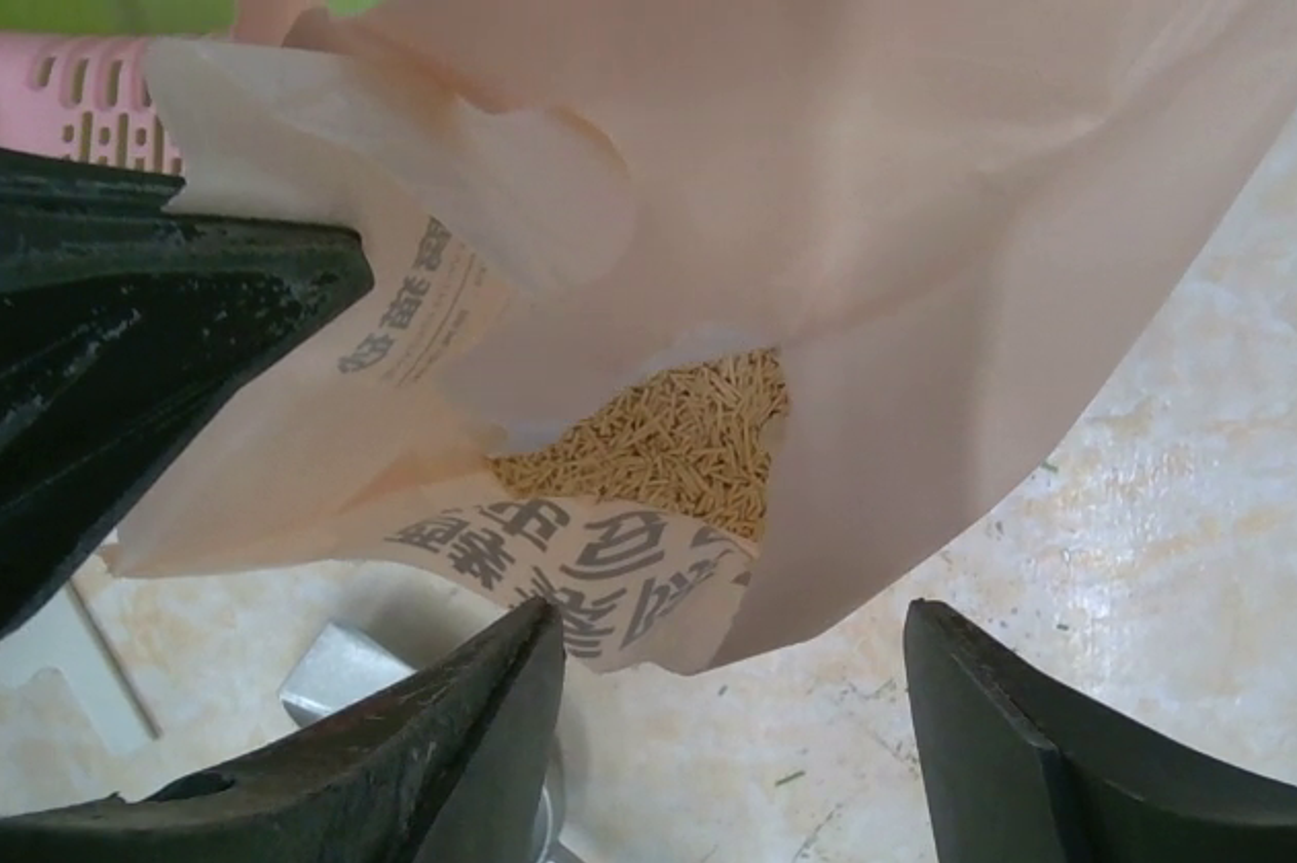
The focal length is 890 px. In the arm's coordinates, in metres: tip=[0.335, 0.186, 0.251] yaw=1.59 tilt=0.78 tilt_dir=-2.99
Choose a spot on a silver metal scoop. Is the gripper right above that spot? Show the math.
Silver metal scoop: at (346, 668)
Spot straight below the gripper: (819, 484)
Offset right in the picture ≈ -0.211 m
Offset up in the picture ≈ -0.085 m
Picture right, in the arm's axes = (cos(yaw), sin(yaw)) = (cos(1.59), sin(1.59)) = (-0.019, 1.000)
Picture up, in the arm's axes = (-sin(yaw), cos(yaw)) = (-1.000, -0.019)
Move = offset right · picture right + offset up · picture up = -0.211 · (-0.019, 1.000) + (-0.085) · (-1.000, -0.019) = (0.089, -0.209) m
Target = tip + move = (0.335, 0.186) + (0.089, -0.209) = (0.424, -0.023) m
Distance to move = √(0.089² + (-0.209)²) = 0.227 m
Lined up (within 0.02 m)? 0.227 ≥ 0.02, so no
